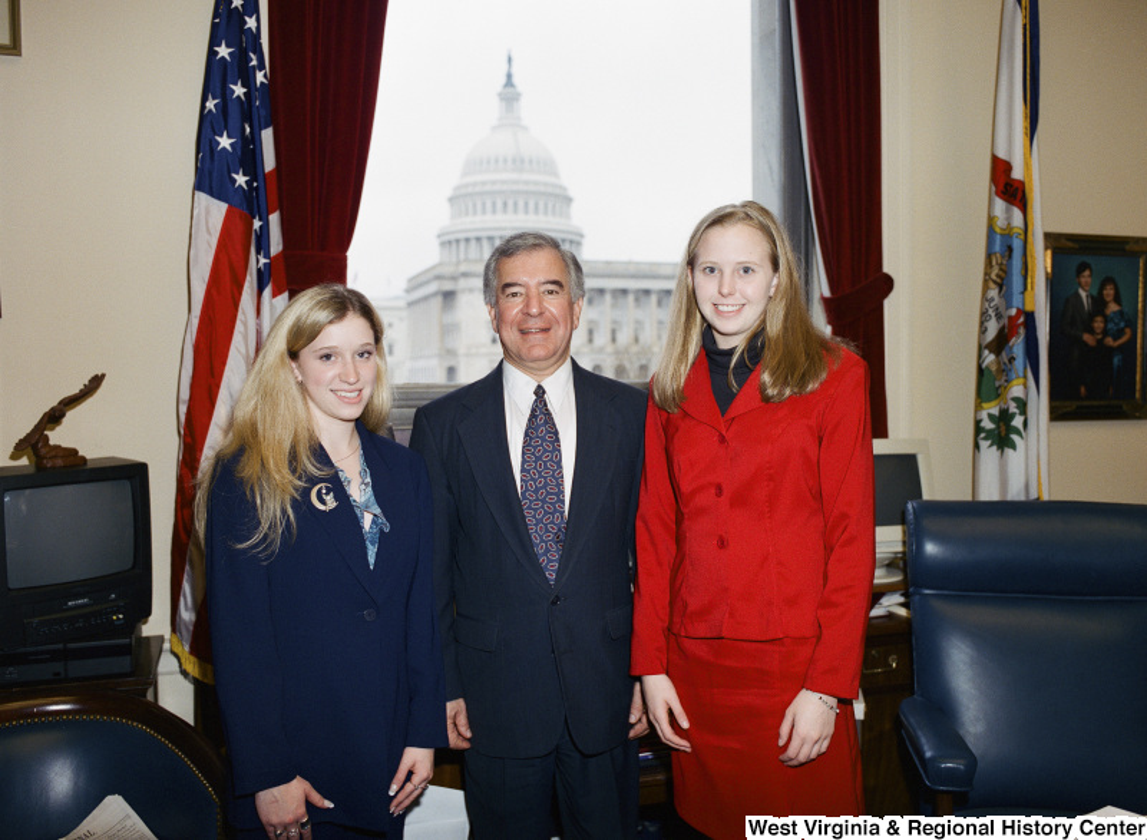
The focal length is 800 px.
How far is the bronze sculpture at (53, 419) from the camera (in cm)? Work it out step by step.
Opposite edges: (95, 374), (16, 458)
Actual size ~ 34.3 cm
Apparent size = sqrt((95 - 16)**2 + (458 - 374)**2) = 115 px
Depth = focal length * actual size / apparent size = 800 * 34.3 / 115 = 238.6 cm
